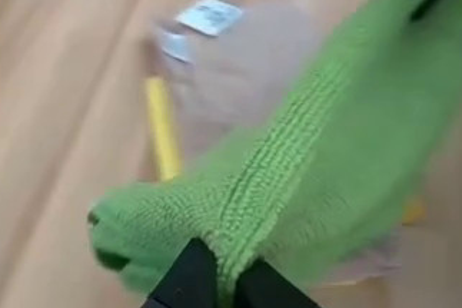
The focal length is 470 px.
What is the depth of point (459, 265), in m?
0.284
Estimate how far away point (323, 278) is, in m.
0.277
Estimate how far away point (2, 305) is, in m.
0.270
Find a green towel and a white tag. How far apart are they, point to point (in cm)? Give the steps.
Green towel: at (285, 208), depth ≈ 10.9 cm
White tag: at (212, 15), depth ≈ 38.6 cm
Offset across the image ≈ 14.4 cm
Depth offset = 38.6 - 10.9 = 27.7 cm
Distance = √(offset across the image² + depth offset²) = √(14.4² + 27.7²) = 31.2 cm
